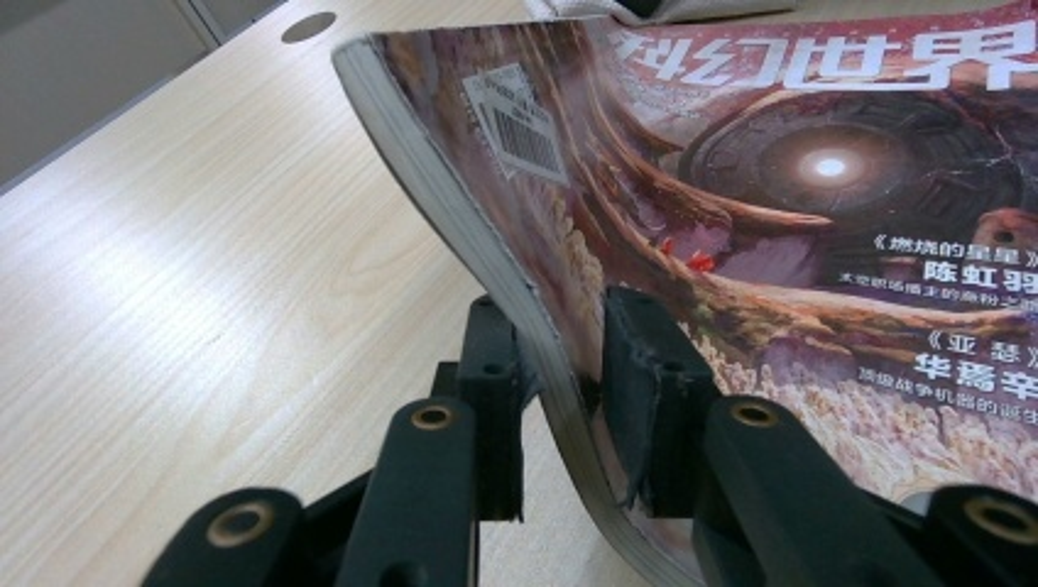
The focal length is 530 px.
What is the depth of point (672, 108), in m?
0.234
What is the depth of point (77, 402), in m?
0.226
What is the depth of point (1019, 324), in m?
0.131
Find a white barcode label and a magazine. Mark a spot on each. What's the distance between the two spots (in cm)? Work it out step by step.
White barcode label: at (517, 123), depth ≈ 13.4 cm
Magazine: at (765, 172), depth ≈ 19.8 cm
Difference in the image plane ≈ 9.2 cm
Depth difference = 19.8 − 13.4 = 6.4 cm
Straight-line distance = √(difference in the image plane² + depth difference²) = √(9.2² + 6.4²) = 11.2 cm
